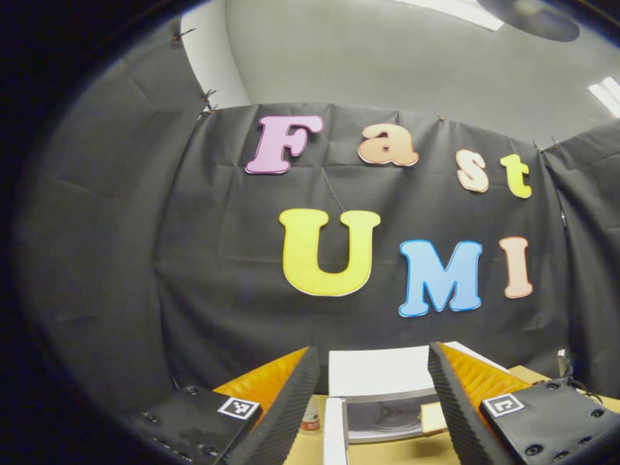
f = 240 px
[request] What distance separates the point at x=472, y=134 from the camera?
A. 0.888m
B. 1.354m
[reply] A
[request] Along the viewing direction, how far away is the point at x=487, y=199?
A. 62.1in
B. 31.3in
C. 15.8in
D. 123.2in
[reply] B
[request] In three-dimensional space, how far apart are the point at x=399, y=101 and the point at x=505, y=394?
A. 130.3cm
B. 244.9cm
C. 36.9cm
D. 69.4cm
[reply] B
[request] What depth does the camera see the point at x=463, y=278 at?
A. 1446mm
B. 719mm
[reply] B
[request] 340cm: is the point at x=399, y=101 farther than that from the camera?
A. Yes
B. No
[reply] B
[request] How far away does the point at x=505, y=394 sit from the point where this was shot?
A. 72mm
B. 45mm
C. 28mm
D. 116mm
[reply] B
